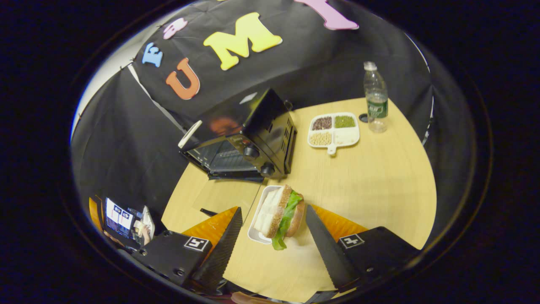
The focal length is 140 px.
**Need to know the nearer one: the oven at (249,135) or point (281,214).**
point (281,214)

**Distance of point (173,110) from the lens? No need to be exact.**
35 inches

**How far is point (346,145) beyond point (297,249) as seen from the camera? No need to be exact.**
5 inches

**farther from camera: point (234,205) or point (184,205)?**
point (184,205)

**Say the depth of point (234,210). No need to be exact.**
5 inches

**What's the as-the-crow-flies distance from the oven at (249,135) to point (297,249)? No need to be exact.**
12 inches

